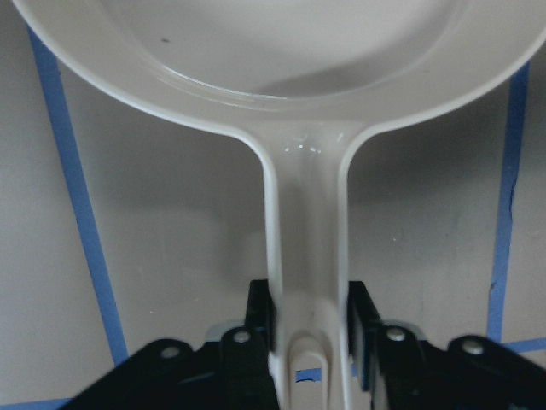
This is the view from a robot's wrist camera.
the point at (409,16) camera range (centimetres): 19.2
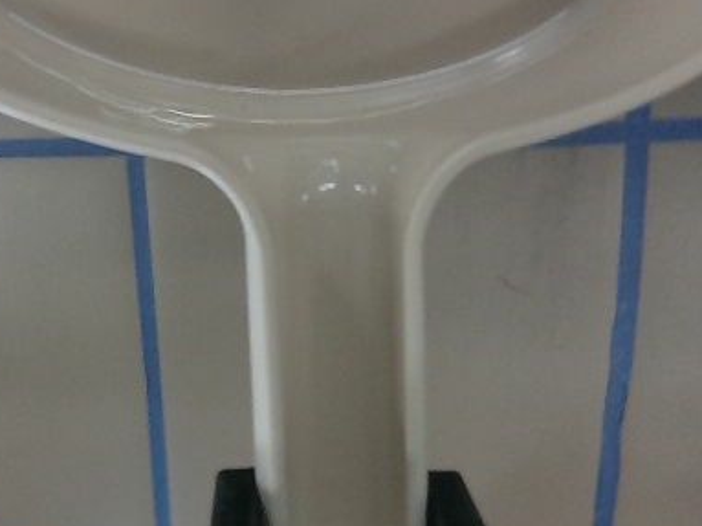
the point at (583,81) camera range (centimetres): 16.3
